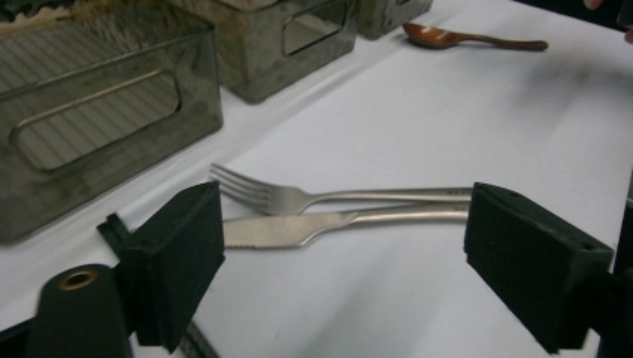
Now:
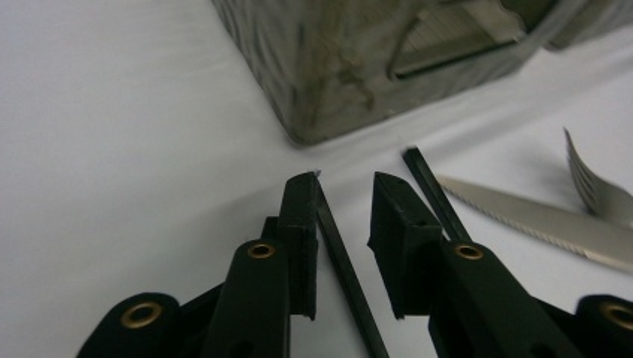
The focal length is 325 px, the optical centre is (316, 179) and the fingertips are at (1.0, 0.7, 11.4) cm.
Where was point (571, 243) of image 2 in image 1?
[244, 242]
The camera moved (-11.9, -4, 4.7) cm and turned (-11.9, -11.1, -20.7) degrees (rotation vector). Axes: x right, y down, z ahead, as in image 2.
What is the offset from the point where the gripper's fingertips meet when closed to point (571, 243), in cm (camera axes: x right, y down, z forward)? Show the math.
Match in image 1: (244, 242)
Lens distortion: small
Corrected for the turn = (244, 242) rotated by (11.9, 11.1, 20.7) degrees = (303, 157)
Shift in x = 303 - 571 = -268 px
Pixels from centre = 303 - 316 = -13 px
Depth = (focal length × move right - pixels from centre × move ahead) / shift = (325 × (-11.9) - (-13) × 4.7) / (-268) = (-3867.5 - (-61.1)) / (-268) = -3806.4 / (-268) = 14.2 cm
Right of the camera = (x - centre x) × depth / focal length = (571 - 316) × 14.2 / 325 = 11.1 cm
Down from the camera = (y - centre y) × depth / focal length = (243 - 179) × 14.2 / 325 = 2.8 cm
Offset = (right, down, depth) - fingertips = (11.1, 2.8, 14.2) - (1.0, 0.7, 11.4) = (10.1, 2.1, 2.8) cm
Would the fingertips close on that exact spot? no
